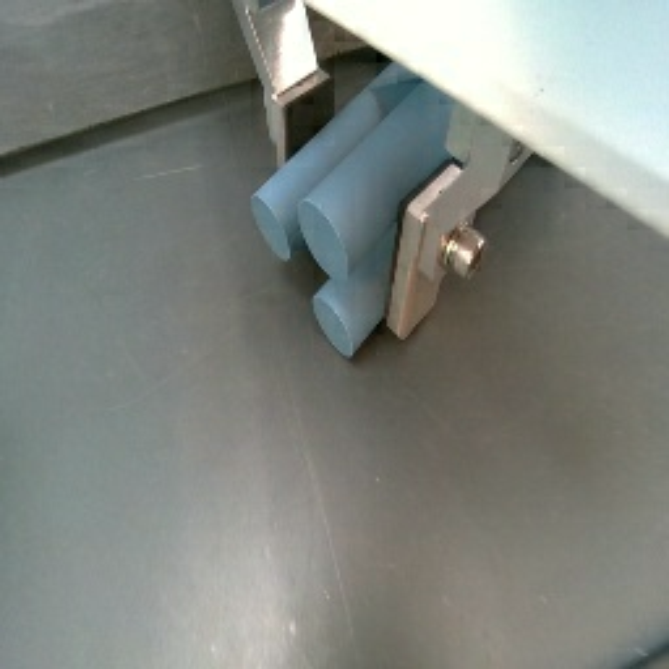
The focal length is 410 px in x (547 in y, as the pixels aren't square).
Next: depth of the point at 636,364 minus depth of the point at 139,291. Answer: approx. -0.023 metres
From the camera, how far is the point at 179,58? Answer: approx. 0.189 metres
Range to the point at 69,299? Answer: approx. 0.158 metres
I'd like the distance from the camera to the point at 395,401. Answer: approx. 0.134 metres
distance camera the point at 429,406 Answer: approx. 0.132 metres
